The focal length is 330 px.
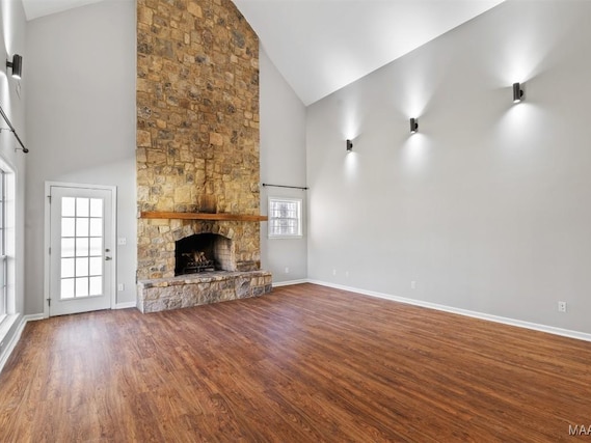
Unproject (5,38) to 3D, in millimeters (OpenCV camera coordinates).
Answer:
(-3033, -1915, 3538)

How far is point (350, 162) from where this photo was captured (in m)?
6.78

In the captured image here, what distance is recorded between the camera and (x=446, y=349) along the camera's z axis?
3.48m

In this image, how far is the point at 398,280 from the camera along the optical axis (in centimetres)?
578

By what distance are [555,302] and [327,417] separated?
11.0 ft

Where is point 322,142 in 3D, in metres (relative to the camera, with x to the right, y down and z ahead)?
(0.62, -1.79, 7.46)

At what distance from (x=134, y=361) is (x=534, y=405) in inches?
136

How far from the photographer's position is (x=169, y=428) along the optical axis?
85.2 inches

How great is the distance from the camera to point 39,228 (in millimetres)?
4952

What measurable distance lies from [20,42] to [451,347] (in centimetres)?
653

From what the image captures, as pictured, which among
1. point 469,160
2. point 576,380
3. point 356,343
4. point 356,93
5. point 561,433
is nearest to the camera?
point 561,433

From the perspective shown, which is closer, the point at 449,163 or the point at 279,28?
the point at 449,163

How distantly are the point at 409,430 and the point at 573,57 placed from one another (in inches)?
173

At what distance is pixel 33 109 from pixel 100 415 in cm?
467

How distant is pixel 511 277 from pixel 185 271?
17.9 feet

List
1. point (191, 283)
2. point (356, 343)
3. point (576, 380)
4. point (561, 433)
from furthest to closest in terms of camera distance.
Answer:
point (191, 283) > point (356, 343) > point (576, 380) > point (561, 433)

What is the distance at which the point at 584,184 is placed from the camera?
3660mm

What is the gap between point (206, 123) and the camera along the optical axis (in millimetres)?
6470

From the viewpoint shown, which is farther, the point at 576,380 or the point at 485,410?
the point at 576,380

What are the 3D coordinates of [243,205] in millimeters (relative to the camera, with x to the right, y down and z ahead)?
(-1074, -323, 6899)

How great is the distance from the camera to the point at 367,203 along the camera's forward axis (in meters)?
6.39

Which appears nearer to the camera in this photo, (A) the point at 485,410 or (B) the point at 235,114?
(A) the point at 485,410

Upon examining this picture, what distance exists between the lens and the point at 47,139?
5.03 meters
